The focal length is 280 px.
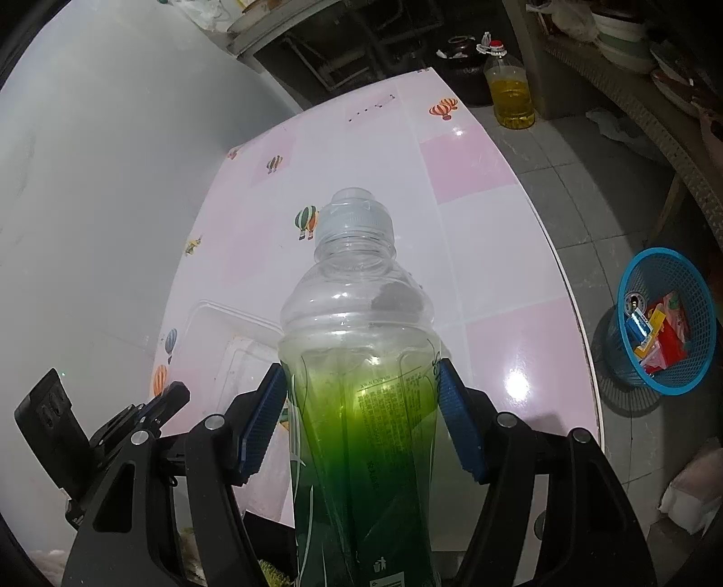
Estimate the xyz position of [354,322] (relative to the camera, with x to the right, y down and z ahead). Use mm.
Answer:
(-2, 8, 93)

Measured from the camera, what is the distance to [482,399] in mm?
85

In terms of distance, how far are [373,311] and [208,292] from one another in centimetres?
34.3

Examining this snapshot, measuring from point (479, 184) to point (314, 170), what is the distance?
0.226 meters

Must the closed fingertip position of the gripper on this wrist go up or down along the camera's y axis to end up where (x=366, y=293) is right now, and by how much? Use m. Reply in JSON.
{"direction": "up", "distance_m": 0.039}

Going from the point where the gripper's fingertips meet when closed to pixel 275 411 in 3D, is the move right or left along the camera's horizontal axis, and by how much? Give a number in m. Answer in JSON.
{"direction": "left", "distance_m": 0.032}

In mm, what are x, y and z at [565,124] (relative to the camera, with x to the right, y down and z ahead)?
(760, -644, 655)

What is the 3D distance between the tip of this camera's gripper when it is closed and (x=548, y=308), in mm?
120

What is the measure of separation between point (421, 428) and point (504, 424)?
0.031 metres

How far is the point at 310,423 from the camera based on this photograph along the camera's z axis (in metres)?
0.087

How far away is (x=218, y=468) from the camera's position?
5.4 cm

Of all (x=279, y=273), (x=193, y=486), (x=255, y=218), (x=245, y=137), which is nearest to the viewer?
(x=193, y=486)

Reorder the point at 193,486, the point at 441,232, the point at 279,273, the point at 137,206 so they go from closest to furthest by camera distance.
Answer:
the point at 193,486 → the point at 441,232 → the point at 279,273 → the point at 137,206

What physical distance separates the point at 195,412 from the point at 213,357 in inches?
2.94

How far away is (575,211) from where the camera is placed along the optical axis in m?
0.570

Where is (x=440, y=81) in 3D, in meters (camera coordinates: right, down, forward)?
(0.120, -0.318, 0.301)

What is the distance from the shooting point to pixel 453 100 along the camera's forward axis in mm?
267

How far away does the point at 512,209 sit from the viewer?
0.179 m

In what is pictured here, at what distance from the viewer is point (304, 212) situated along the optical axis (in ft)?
1.017

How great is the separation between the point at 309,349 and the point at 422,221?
0.162 metres

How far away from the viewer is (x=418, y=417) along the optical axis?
0.091 metres

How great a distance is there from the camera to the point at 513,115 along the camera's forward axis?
0.736 meters

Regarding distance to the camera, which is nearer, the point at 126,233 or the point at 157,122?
the point at 126,233

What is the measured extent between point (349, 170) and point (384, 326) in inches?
10.28

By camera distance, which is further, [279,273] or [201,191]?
[201,191]

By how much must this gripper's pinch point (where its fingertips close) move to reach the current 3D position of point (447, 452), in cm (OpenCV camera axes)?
(5.0, 5.3, 1.0)

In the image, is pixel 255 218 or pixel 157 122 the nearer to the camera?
pixel 255 218
